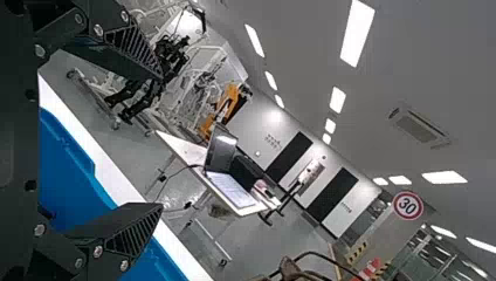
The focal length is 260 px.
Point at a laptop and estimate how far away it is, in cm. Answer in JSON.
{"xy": [221, 151], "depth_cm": 133.9}
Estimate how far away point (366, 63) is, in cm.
344.0
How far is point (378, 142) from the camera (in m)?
5.462
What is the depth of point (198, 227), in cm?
235.8
